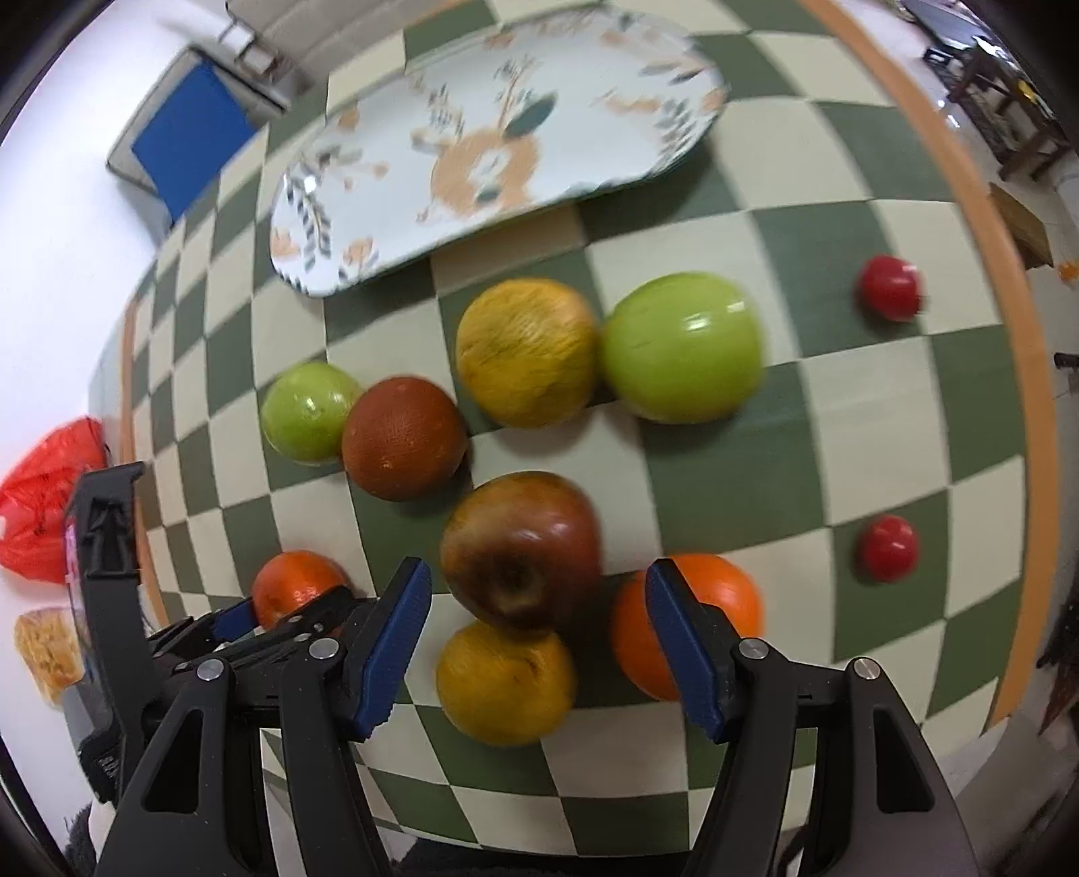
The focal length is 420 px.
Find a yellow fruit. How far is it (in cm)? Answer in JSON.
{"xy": [527, 351], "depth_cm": 13.1}
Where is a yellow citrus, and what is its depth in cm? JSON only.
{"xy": [506, 682], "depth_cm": 14.3}
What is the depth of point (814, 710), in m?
0.06
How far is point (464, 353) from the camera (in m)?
0.14
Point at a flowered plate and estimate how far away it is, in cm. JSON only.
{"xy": [499, 148], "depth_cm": 17.5}
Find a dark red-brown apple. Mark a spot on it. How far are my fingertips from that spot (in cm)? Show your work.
Where the fingertips would meet: at (539, 572), depth ≈ 12.9 cm
Dark red-brown apple: at (519, 547), depth ≈ 13.5 cm
Ahead = object depth - fingertip depth = 13.5 - 12.9 = 0.6 cm
Right of the fingertips ≈ -0.7 cm
Down from the fingertips ≈ -0.7 cm
Total distance = √(ahead² + right² + down²) = √(0.6² + (-0.7)² + (-0.7)²) = 1.2 cm
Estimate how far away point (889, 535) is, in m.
0.13
